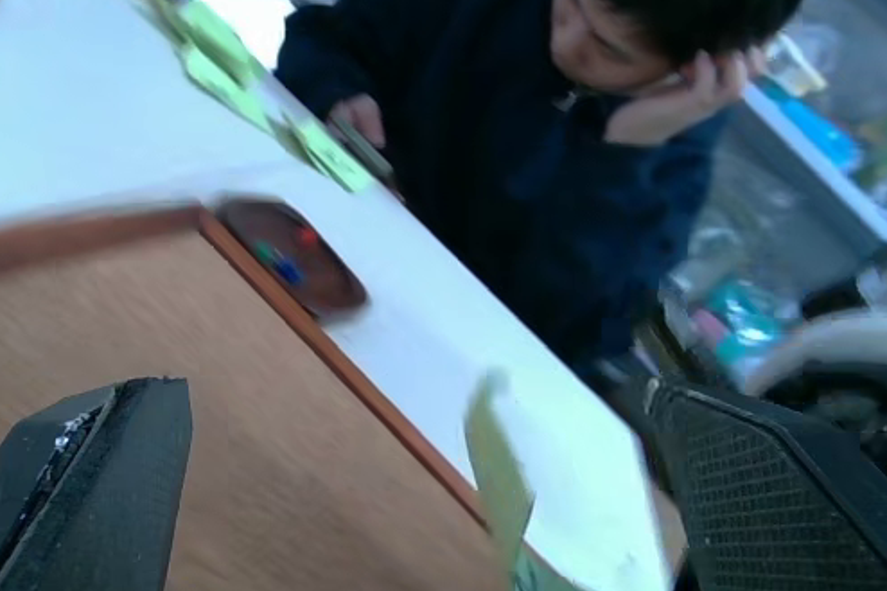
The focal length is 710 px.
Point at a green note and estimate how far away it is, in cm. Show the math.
Location: (201, 69)
Opposite edges: (180, 52), (270, 126)
Apparent size = √((270 − 180)² + (126 − 52)²) = 117 px
Actual size ≈ 8.7 cm
Distance = focal length × actual size / apparent size = 710 × 8.7 / 117 = 52.8 cm
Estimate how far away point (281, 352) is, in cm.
30.7
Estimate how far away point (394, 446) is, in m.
0.32
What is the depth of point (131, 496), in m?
0.08
